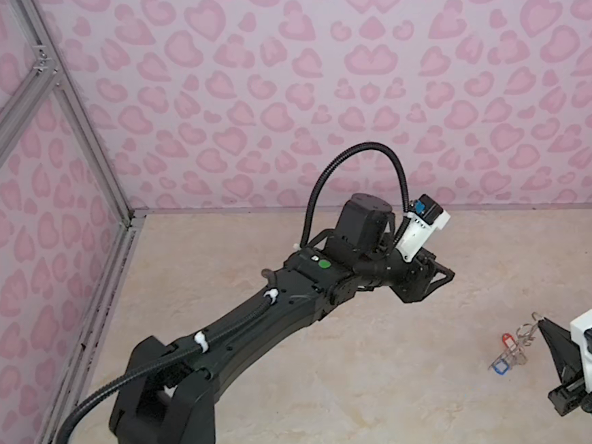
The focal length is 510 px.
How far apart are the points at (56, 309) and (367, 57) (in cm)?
78.0
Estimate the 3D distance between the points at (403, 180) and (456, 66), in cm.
42.2
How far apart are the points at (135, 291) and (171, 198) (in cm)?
25.9
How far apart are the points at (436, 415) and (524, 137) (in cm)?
62.1
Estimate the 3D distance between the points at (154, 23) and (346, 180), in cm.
51.1
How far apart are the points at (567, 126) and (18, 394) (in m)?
1.19
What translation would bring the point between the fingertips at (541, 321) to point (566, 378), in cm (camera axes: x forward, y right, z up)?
-4.3, 1.3, -6.3
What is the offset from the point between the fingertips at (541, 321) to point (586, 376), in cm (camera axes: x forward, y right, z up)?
-10.1, 0.9, -4.6
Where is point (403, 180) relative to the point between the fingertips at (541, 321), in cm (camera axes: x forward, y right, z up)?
3.8, -17.2, 18.5
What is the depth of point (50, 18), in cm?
90.4
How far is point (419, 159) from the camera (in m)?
1.15
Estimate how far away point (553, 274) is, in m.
1.11
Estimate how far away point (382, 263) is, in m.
0.71
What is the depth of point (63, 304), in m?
1.02
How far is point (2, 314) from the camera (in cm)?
84.0
